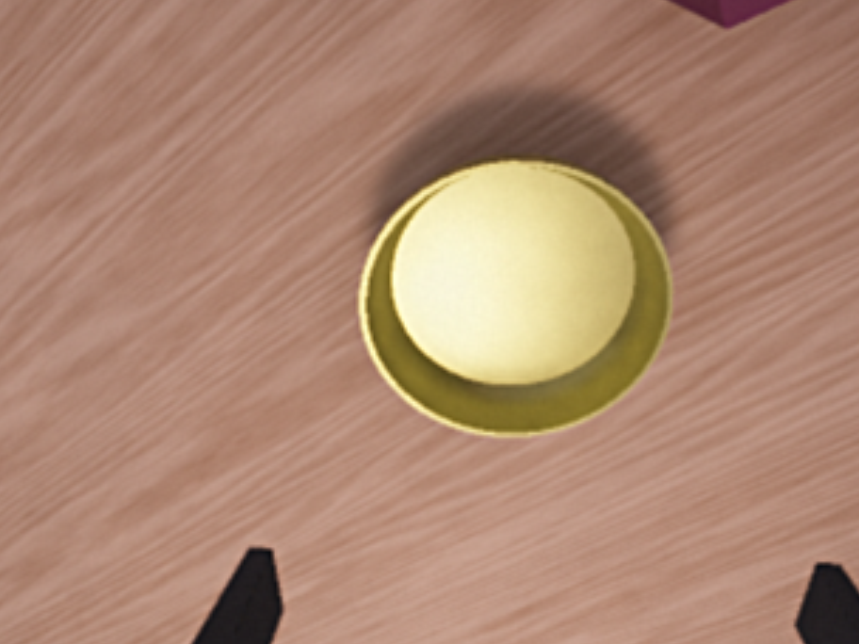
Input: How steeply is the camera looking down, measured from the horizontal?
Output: around 60°
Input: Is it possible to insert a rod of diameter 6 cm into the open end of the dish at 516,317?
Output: yes
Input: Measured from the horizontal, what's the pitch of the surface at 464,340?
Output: around 0°
